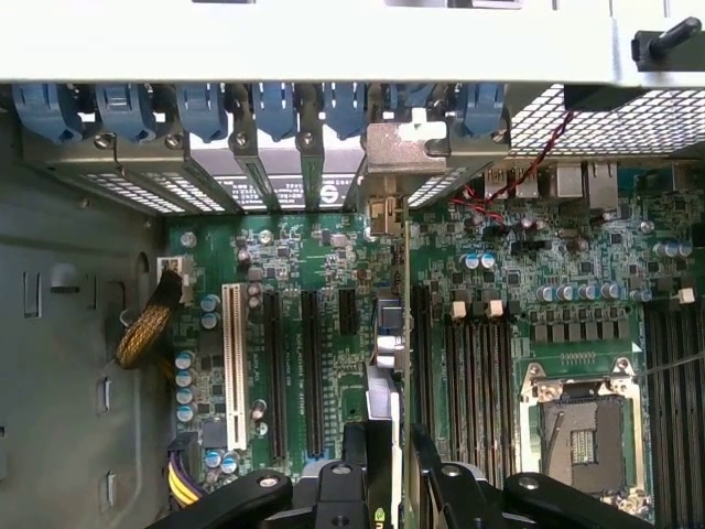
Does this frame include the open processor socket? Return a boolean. true
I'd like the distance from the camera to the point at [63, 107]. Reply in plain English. Its depth is about 11.5 cm.
